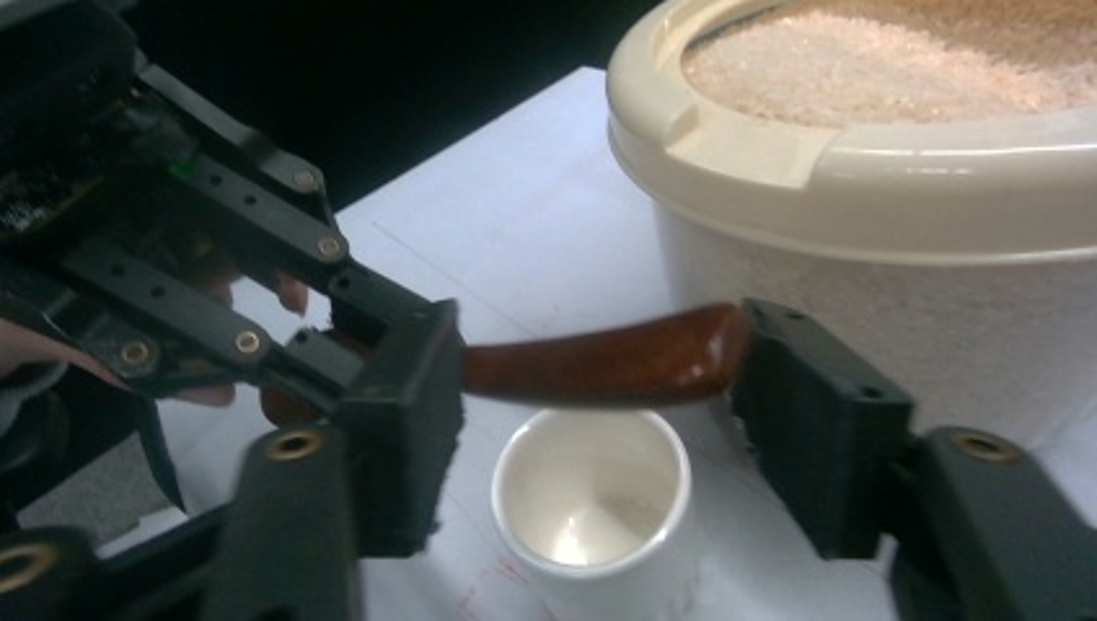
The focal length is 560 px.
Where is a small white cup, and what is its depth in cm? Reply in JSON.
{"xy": [591, 505], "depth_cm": 23.0}
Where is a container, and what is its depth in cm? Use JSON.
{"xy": [904, 226], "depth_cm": 12.2}
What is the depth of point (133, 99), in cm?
13.9
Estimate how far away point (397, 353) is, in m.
0.082
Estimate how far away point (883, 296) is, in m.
0.147
